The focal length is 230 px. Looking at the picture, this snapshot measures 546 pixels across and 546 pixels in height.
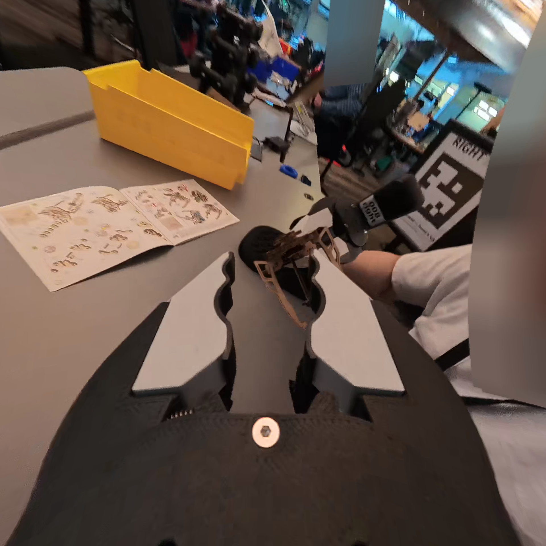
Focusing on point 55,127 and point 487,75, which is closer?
point 55,127

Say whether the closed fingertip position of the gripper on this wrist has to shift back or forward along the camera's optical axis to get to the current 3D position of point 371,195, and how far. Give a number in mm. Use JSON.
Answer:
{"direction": "forward", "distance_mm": 156}

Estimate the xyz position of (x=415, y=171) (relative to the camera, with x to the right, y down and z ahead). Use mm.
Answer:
(435, -310, 698)

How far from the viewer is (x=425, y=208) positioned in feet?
2.227

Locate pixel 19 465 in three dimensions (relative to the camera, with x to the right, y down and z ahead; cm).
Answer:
(-18.2, 13.8, 16.4)

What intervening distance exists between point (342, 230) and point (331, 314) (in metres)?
0.251

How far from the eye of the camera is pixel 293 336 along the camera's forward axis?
0.337 m

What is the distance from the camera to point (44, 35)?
2259 millimetres

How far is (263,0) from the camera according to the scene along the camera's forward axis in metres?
1.808

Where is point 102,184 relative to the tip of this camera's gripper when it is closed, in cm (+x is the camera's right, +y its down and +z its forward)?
(-27.5, -12.9, 21.8)

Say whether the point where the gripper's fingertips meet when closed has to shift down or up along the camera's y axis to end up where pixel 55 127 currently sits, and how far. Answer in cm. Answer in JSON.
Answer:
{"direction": "up", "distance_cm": 24.6}

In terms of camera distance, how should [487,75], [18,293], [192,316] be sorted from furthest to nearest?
1. [487,75]
2. [18,293]
3. [192,316]

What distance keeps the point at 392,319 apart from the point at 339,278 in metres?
0.030

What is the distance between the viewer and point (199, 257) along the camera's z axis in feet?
1.177

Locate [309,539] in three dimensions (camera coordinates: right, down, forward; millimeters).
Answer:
(6, 43, 37)

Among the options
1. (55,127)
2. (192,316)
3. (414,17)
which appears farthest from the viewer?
(414,17)

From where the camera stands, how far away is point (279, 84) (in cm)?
185.0

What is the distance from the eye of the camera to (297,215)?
0.581 metres

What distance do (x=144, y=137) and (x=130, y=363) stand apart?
0.509 metres

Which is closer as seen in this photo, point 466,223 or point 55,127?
point 55,127

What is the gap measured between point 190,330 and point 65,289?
0.260m

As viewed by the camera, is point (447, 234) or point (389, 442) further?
point (447, 234)

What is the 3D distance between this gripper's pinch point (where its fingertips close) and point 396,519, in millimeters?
129

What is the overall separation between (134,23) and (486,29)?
22.164ft

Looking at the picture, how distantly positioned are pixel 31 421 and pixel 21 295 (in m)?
0.123

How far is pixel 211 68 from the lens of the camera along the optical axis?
2.969 feet

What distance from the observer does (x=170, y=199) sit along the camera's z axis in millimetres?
414
